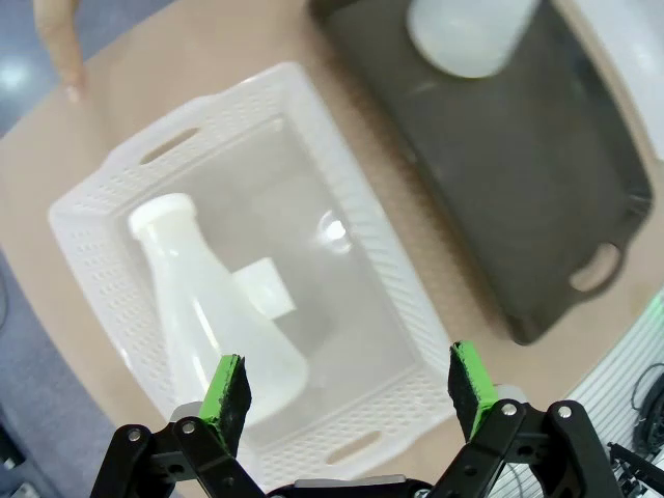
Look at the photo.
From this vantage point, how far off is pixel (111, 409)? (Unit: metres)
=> Pixel (111, 409) appears at a camera distance of 0.308m.
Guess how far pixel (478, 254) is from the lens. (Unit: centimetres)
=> Relative to the camera, pixel (478, 254) sits at a depth of 33.8cm.
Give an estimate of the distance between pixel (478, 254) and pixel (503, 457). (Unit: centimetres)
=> As the crow flies, pixel (478, 254) to pixel (503, 457) is 28.3cm.
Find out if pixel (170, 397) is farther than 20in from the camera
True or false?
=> false
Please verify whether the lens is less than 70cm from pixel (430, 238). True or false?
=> true
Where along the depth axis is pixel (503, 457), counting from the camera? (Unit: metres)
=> Seen from the camera, pixel (503, 457) lies at a depth of 0.077m.
